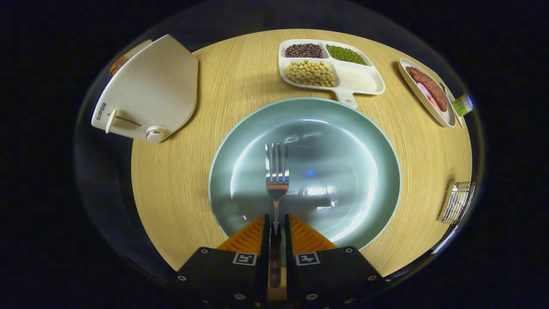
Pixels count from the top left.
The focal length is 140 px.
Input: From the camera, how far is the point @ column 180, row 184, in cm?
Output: 18.4
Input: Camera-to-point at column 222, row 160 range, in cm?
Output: 14.8
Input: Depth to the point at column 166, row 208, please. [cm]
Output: 18.5
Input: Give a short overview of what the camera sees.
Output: A gripper is holding a fork above a large pale green plate on a light wooden table. Around the plate are a white toaster, a divided white dish with beans and grains, and a small tray with reddish-brown items that look like meat or sausages. A small metal wire object sits near the right edge of the table.
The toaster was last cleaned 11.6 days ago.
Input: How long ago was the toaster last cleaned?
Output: 11.6 days ago
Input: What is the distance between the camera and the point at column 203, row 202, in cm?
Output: 17.5
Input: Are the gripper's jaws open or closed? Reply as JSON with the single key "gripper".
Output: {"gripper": "closed"}
